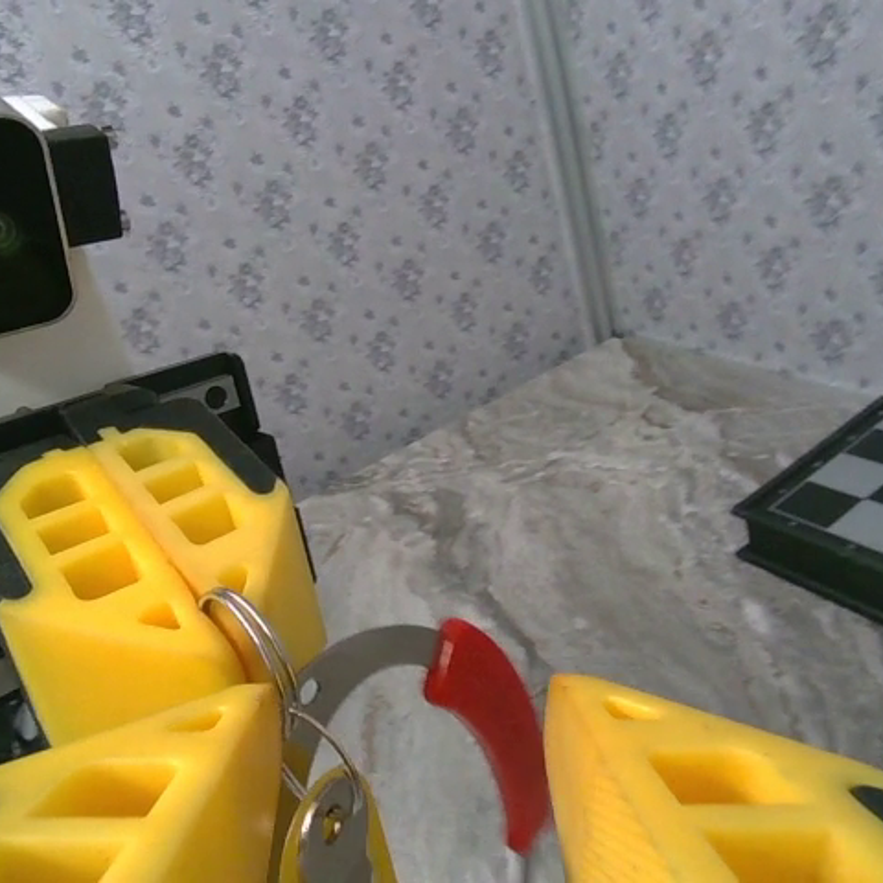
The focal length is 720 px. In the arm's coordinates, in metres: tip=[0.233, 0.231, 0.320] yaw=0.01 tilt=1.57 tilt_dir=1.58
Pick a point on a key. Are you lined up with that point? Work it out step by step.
Key: at (330, 847)
Spot straight below the gripper: below the picture
Offset right in the picture ≈ -0.019 m
Offset up in the picture ≈ 0.000 m
Picture right, in the arm's axes = (cos(yaw), sin(yaw)) = (cos(0.01), sin(0.01)) = (1.000, 0.010)
Picture up, in the arm's axes = (-sin(yaw), cos(yaw)) = (-0.010, 1.000)
Move = offset right × picture right + offset up × picture up = -0.019 × (1.000, 0.010) + 0.000 × (-0.010, 1.000) = (-0.019, 0.000) m
Target = tip + move = (0.233, 0.231) + (-0.019, 0.000) = (0.214, 0.231) m
Length of the move = √((-0.019)² + 0.000²) = 0.019 m
Lined up (within 0.02 m)? 0.019 < 0.02, so yes
